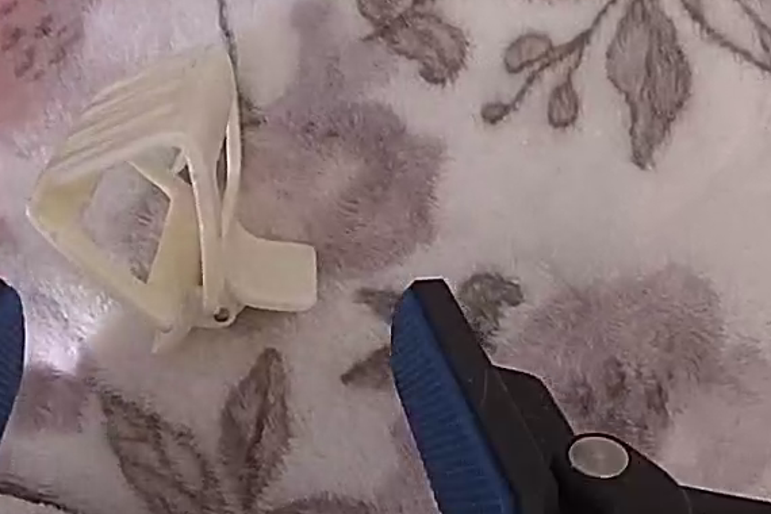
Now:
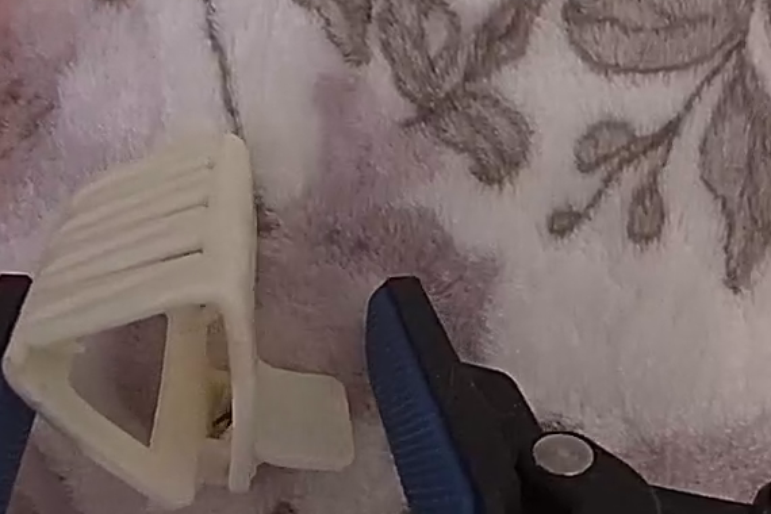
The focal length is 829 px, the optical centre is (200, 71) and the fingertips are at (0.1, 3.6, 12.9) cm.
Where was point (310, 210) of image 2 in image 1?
[290, 107]
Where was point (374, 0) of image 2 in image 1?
out of view
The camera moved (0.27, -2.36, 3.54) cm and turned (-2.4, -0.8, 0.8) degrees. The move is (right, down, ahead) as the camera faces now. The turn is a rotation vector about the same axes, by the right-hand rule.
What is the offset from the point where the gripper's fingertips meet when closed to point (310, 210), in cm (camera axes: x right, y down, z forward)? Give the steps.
Match in image 1: (290, 107)
Lens distortion: small
Without the rotation = (290, 107) rotated by (2.4, 0.8, -0.8) degrees = (302, 71)
Disparity in y = 71 - 210 = -139 px
Pixels from centre = 71 - 71 = 0 px
Depth = (focal length * move down - pixels from centre * move ahead) / disparity = (829 * (-2.36) - 0 * 3.54) / (-139) = (-1956.44 - 0) / (-139) = -1956.44 / (-139) = 14.1 cm
Right of the camera = (x - centre x) * depth / focal length = (310 - 200) * 14.1 / 829 = 1.9 cm
Down from the camera = (y - centre y) * depth / focal length = (210 - 71) * 14.1 / 829 = 2.4 cm
From the fingertips = (right, down, depth) - fingertips = (1.9, 2.4, 14.1) - (0.1, 3.6, 12.9) = (1.8, -1.2, 1.2) cm
Would the fingertips close on that exact spot? maybe
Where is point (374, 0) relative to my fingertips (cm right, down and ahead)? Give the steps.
Match in image 1: out of view, so can't triangulate
Depth ~ 14.6 cm
Right of the camera = (x - centre x) * depth / focal length = (374 - 200) * 14.6 / 829 = 3.1 cm
Down from the camera = (y - centre y) * depth / focal length = (0 - 71) * 14.6 / 829 = -1.3 cm
From the fingertips = (right, down, depth) - fingertips = (3.1, -1.3, 14.6) - (0.1, 3.6, 12.9) = (3.0, -4.9, 1.7) cm
Would the fingertips close on that exact spot? no
